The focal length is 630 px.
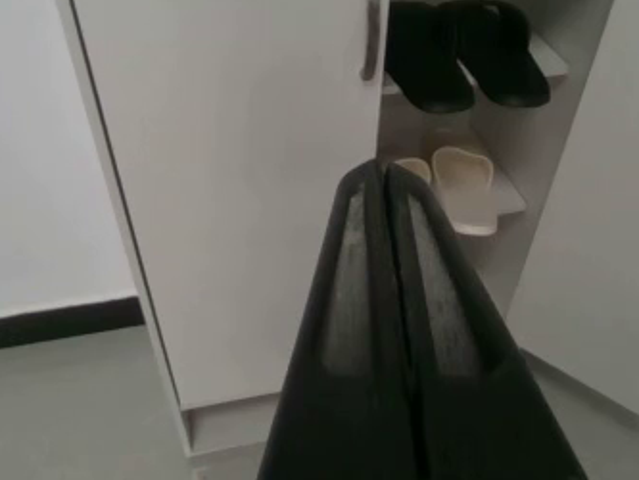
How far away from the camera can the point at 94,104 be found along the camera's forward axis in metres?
0.421

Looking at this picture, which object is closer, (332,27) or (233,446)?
(332,27)

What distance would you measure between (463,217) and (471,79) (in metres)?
0.162

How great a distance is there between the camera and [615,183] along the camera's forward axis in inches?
22.79

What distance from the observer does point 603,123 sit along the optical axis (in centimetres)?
55.1

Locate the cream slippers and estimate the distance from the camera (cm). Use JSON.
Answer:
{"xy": [459, 187], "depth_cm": 71.2}

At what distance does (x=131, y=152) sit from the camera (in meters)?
0.458

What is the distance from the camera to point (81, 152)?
2.394 ft

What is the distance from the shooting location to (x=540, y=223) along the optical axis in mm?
655

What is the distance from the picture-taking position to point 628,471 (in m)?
0.824

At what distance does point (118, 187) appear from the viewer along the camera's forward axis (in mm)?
471

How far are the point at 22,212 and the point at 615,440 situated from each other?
81.5 cm

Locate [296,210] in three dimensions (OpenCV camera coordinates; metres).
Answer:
(-0.021, -0.026, 0.543)

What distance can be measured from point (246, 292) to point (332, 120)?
0.646ft

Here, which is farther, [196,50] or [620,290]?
[620,290]

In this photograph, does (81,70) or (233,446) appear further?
(233,446)

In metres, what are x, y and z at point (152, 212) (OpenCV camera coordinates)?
(-0.132, -0.023, 0.501)

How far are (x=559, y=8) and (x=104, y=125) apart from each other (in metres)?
0.429
